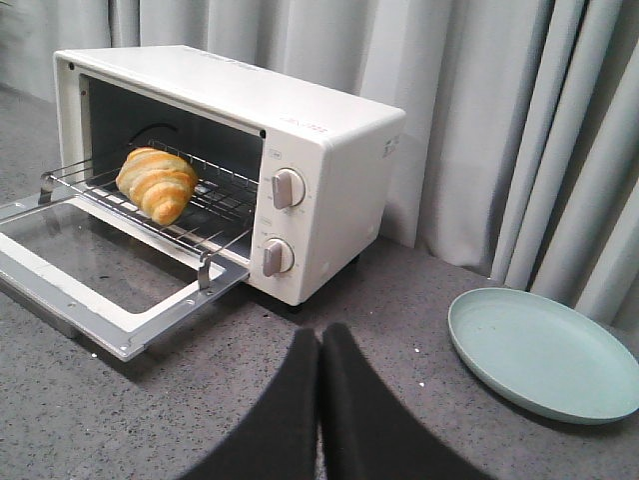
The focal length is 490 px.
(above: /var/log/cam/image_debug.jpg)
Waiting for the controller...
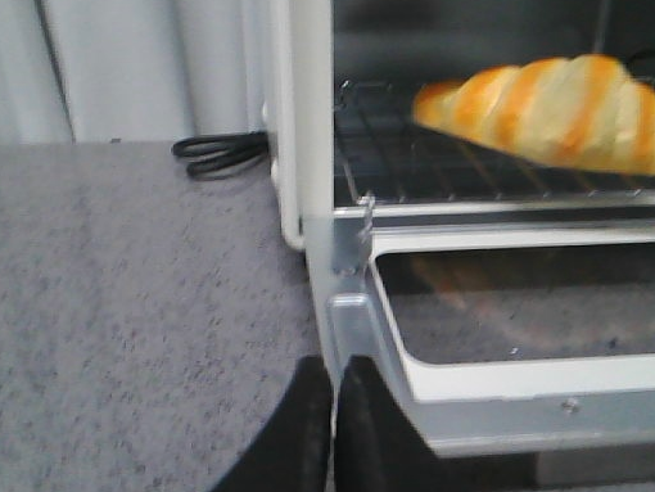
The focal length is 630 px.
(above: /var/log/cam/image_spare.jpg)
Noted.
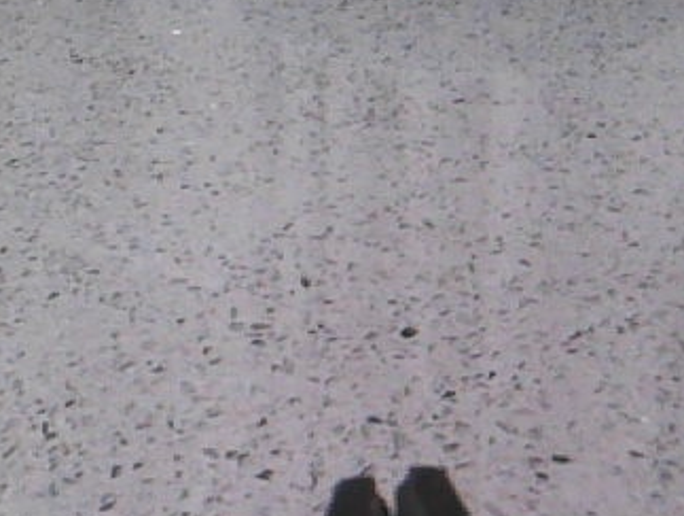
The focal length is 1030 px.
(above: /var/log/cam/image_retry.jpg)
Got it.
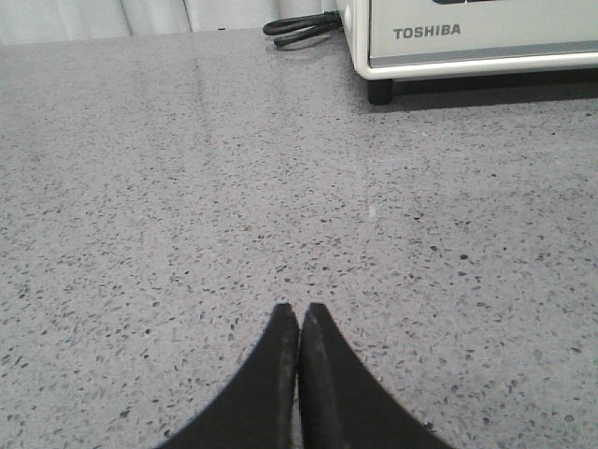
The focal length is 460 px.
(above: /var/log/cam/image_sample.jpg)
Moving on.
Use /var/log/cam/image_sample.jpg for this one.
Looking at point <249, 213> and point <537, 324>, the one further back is point <249, 213>.
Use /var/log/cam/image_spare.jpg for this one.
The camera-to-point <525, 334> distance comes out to 0.313 metres.
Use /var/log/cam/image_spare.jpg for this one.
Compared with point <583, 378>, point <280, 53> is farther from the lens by 0.051 metres.
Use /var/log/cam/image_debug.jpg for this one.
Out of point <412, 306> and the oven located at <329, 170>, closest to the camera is the oven located at <329, 170>.
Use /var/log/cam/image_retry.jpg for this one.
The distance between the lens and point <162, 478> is 0.182 metres.
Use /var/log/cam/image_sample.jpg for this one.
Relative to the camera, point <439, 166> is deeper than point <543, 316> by 0.088 metres.
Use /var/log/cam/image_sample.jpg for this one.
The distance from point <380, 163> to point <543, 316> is 0.125 metres.
